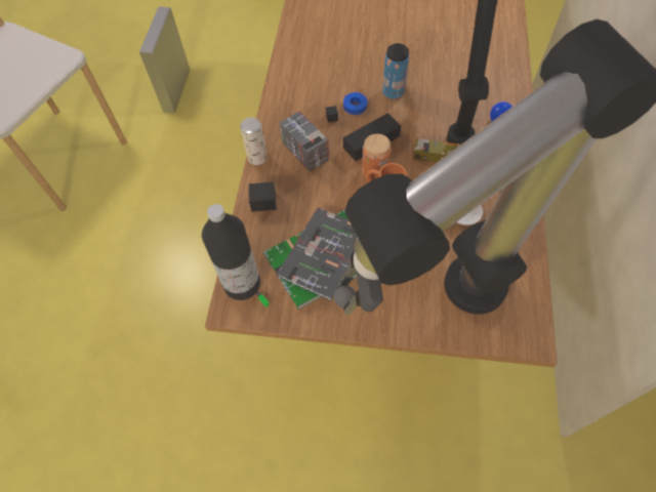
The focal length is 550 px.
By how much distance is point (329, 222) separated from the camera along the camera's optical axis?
52.85 inches

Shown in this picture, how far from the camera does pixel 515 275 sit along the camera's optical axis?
1.13 metres

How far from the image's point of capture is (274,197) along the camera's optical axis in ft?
4.48

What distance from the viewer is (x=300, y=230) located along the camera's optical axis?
53.89 inches

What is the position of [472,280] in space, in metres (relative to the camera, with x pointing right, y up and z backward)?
(0.304, -0.072, -1.154)

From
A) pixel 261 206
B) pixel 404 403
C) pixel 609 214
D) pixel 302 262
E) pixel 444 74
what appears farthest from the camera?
pixel 404 403

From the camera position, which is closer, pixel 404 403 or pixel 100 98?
pixel 404 403

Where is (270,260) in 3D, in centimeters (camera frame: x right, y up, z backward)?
(-13.8, -3.6, -130.8)

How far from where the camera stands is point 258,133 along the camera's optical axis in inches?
54.12

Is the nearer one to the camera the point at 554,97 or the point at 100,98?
the point at 554,97

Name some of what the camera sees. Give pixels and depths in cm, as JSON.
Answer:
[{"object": "jar", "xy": [375, 154], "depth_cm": 134.0}, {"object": "box", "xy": [304, 140], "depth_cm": 140.5}, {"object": "block", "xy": [374, 126], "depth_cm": 147.3}]

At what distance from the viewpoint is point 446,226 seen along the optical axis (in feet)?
2.48

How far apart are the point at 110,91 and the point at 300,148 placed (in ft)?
4.87

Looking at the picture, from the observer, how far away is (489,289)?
1142 mm

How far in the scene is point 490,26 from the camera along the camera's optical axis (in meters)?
1.21

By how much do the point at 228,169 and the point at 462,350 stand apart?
137.3cm

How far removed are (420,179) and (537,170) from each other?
0.779ft

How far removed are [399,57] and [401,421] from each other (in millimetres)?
1092
